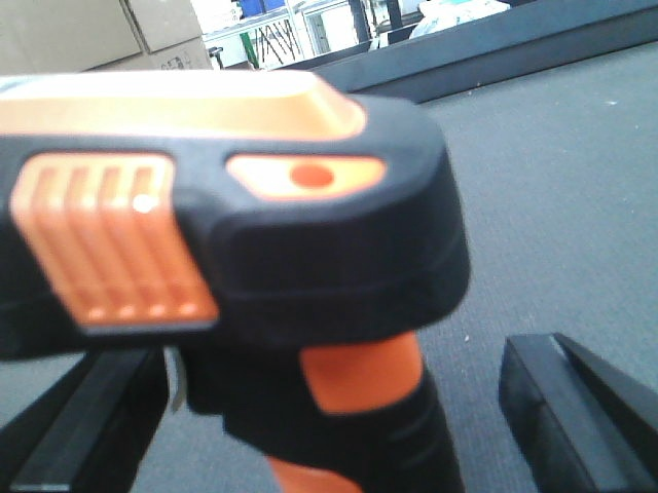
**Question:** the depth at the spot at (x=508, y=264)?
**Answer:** Its depth is about 31.3 centimetres.

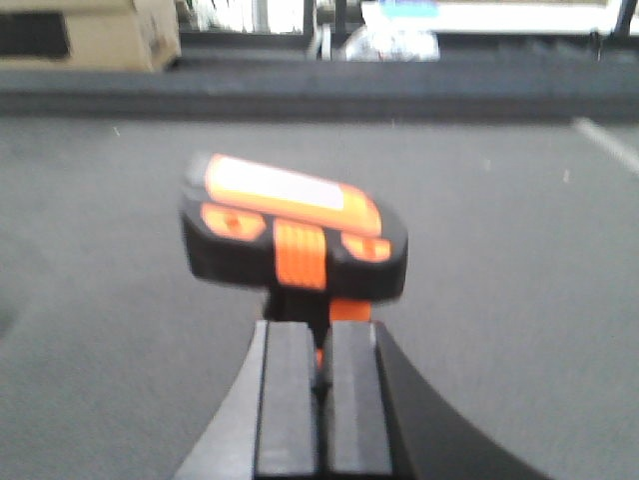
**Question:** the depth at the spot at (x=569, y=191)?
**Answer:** Its depth is about 60.1 centimetres.

